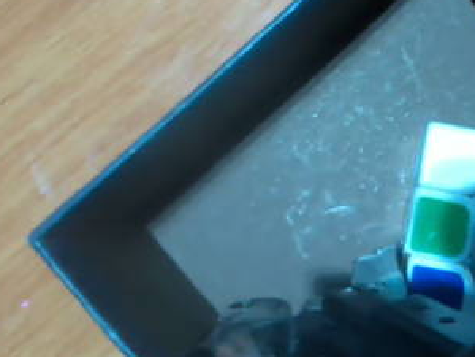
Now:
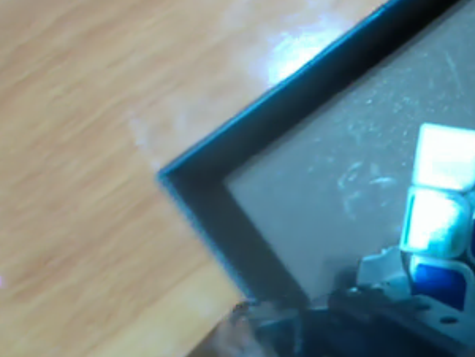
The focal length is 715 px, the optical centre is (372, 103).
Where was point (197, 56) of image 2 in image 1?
[106, 80]
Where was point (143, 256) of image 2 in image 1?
[59, 325]
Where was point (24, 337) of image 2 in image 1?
out of view
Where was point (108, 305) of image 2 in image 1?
out of view
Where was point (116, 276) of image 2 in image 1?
[29, 353]
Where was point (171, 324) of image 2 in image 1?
out of view
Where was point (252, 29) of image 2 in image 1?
[170, 42]
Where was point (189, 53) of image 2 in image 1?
[96, 77]
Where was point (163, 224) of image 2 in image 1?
hidden
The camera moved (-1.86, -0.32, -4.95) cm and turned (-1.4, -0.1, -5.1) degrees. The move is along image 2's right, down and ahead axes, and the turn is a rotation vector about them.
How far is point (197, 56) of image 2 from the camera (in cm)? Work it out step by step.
Match in image 1: (106, 80)
Lens distortion: small
Without the rotation = (106, 80) rotated by (1.4, 0.1, 5.1) degrees = (111, 39)
Disparity in x = 111 - 197 = -86 px
Pixels from centre = 111 - 372 = -261 px
Depth = (focal length * move right - pixels from centre * move ahead) / disparity = (715 * (-1.86) - (-261) * (-4.95)) / (-86) = (-1329.9 - 1291.95) / (-86) = -2621.85 / (-86) = 30.5 cm
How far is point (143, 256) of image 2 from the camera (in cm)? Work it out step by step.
Match in image 1: (59, 325)
Lens distortion: small
Without the rotation = (59, 325) rotated by (1.4, 0.1, 5.1) degrees = (45, 278)
Disparity in x = 45 - 143 = -98 px
Pixels from centre = 45 - 372 = -327 px
Depth = (focal length * move right - pixels from centre * move ahead) / disparity = (715 * (-1.86) - (-327) * (-4.95)) / (-98) = (-1329.9 - 1618.65) / (-98) = -2948.55 / (-98) = 30.1 cm
